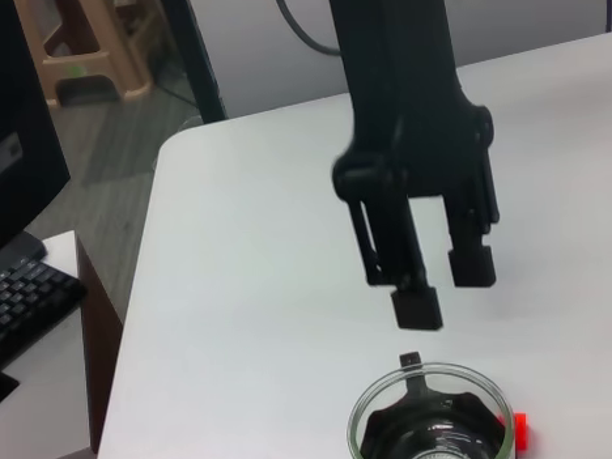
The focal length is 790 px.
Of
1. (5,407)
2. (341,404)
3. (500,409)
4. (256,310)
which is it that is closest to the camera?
(500,409)

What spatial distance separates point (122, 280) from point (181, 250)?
1227mm

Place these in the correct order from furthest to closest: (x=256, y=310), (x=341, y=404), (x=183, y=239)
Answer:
(x=183, y=239), (x=256, y=310), (x=341, y=404)

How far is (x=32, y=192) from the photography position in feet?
2.843

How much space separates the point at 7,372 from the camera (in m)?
0.826

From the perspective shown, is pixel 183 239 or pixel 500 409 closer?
pixel 500 409

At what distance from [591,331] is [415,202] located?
0.546ft

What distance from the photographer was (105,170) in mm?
2155

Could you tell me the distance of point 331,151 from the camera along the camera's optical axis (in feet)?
2.083

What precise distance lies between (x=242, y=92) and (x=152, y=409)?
442mm

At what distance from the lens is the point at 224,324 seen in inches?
20.09

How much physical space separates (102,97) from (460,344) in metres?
2.220

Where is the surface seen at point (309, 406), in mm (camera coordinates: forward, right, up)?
(443, 2, -99)

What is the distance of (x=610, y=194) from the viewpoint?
517mm

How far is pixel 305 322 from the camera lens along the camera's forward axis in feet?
1.622

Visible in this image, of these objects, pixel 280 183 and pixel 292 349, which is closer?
pixel 292 349

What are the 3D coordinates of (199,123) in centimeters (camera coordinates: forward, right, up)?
(223.6, -30.0, 29.8)

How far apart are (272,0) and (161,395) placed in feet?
1.434

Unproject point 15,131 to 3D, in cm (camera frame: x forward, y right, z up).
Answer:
(82.0, -29.9, 10.1)

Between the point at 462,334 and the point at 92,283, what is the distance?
62.8 cm

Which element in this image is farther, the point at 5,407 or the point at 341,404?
the point at 5,407

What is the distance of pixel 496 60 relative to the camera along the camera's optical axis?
0.678 meters

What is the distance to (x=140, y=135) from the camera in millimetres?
2259
